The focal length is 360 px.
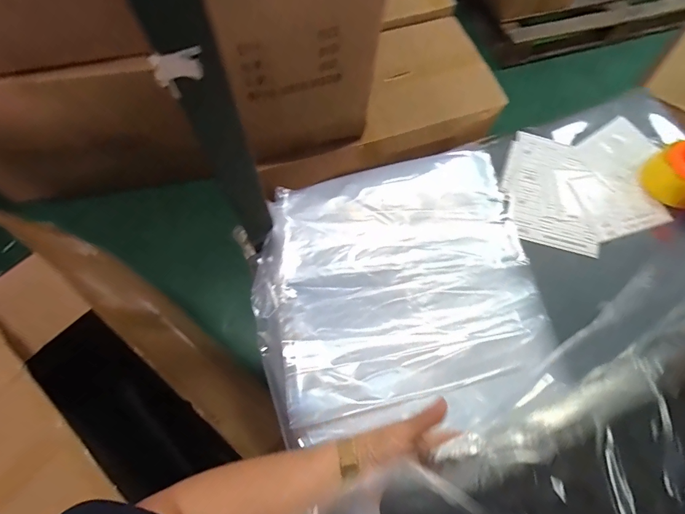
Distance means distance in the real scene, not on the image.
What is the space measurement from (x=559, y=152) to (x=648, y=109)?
0.28m

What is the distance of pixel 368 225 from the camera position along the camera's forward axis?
55.0 cm

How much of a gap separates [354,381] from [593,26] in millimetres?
1955

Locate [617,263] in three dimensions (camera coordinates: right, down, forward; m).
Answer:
(0.409, 0.010, 0.541)

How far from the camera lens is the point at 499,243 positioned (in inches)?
21.86

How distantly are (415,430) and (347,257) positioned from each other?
25.0 centimetres

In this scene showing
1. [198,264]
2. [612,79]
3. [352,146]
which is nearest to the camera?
[352,146]

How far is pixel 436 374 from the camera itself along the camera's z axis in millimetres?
484

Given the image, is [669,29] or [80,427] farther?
[669,29]

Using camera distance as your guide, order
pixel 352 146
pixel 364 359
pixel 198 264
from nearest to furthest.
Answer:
pixel 364 359 → pixel 352 146 → pixel 198 264

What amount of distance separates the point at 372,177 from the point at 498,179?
0.672 feet

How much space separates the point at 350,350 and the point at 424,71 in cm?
79.2

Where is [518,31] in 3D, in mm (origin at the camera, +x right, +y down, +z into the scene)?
(725, -930, 1496)

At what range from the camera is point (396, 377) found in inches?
18.86

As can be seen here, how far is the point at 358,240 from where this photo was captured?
54.1cm

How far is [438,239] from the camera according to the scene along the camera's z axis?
552 mm

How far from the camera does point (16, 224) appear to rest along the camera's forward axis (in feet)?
2.43

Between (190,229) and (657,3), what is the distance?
83.92 inches

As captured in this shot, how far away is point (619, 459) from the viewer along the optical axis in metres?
0.19

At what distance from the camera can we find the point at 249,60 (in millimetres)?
610

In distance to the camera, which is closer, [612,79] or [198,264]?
[198,264]

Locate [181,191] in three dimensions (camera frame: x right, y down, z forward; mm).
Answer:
(-600, -244, 1358)

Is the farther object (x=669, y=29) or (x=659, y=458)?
(x=669, y=29)
